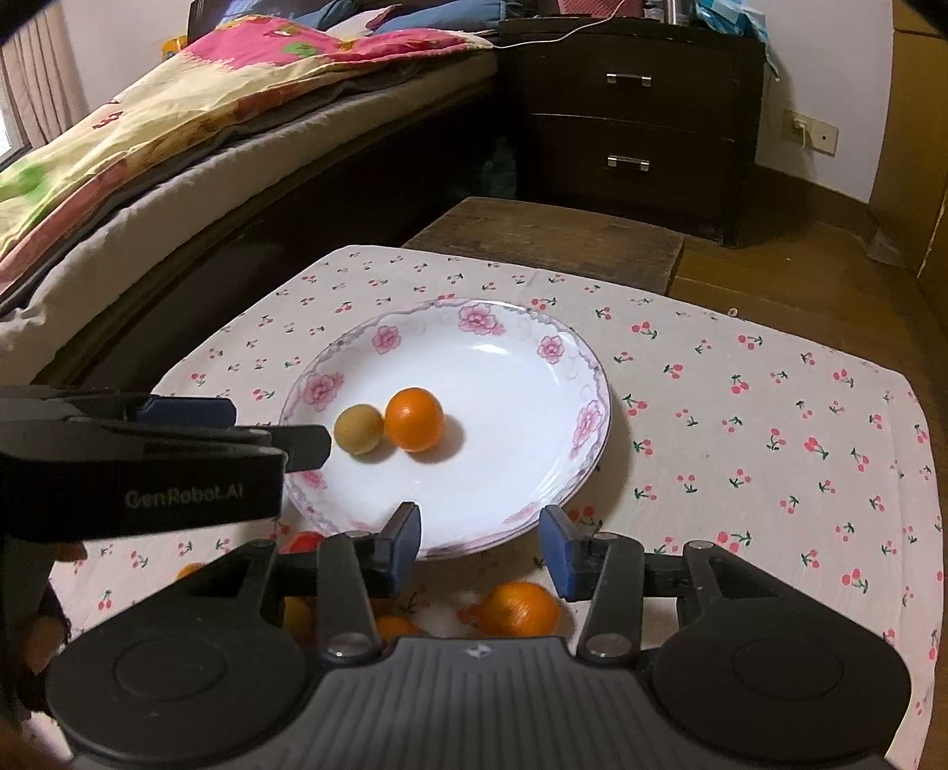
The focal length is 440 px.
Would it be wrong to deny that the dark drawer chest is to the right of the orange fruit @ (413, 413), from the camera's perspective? yes
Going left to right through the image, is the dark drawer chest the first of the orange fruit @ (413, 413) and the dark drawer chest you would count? no
